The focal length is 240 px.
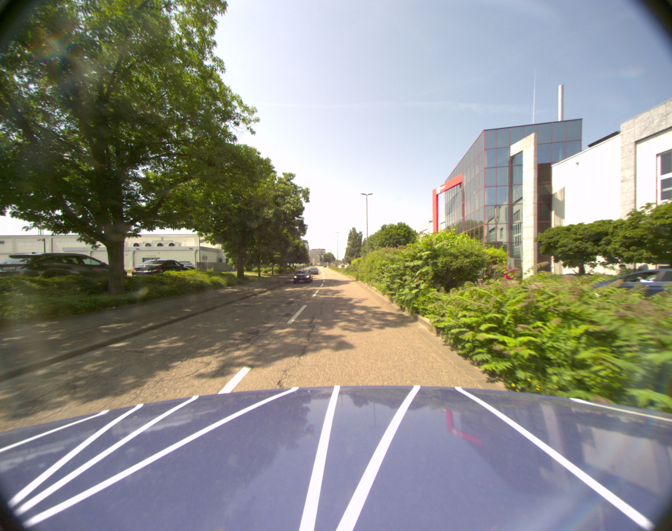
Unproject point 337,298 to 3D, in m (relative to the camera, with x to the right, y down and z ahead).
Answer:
(-0.01, 1.57, 12.39)

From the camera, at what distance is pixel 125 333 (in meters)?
6.08

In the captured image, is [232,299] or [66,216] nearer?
[66,216]

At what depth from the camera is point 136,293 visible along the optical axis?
11.2 meters

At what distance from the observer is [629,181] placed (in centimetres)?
1982

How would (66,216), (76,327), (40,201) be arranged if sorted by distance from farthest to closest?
(66,216) > (40,201) > (76,327)

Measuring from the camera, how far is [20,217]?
8.01 metres

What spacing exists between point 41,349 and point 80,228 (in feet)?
19.7

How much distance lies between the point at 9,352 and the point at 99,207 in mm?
6288

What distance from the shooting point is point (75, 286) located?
9.24m

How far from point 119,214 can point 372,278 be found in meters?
14.1

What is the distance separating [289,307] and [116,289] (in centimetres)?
719

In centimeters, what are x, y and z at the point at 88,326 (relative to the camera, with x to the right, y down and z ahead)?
(-694, 163, 658)

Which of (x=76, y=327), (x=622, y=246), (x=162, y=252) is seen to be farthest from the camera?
(x=162, y=252)

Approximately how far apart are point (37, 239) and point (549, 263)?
8069cm

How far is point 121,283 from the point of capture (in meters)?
10.1

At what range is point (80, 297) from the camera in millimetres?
9034

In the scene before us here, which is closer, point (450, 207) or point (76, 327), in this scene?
point (76, 327)

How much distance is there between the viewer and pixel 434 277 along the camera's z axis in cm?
626

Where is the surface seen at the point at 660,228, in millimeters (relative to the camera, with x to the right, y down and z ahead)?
(16928, -2077, 12354)

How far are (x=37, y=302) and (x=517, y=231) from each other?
37349mm

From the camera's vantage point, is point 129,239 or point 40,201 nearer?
point 40,201

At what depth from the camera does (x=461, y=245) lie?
289 inches
